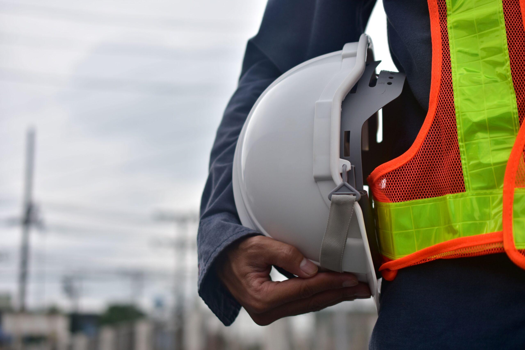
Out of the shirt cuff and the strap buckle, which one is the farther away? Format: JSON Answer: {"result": "shirt cuff"}
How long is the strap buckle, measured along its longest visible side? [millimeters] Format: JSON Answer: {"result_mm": 37}
